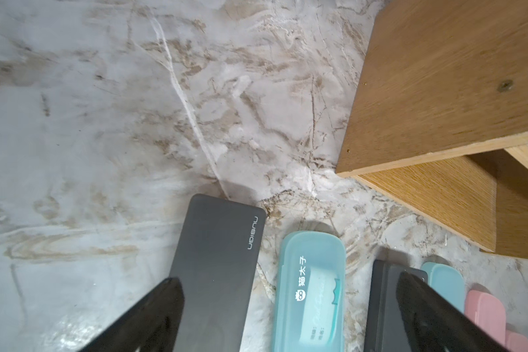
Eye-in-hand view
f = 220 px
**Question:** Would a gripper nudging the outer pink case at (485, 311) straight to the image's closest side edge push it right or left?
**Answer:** right

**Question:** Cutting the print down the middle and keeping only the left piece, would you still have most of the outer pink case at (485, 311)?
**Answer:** no

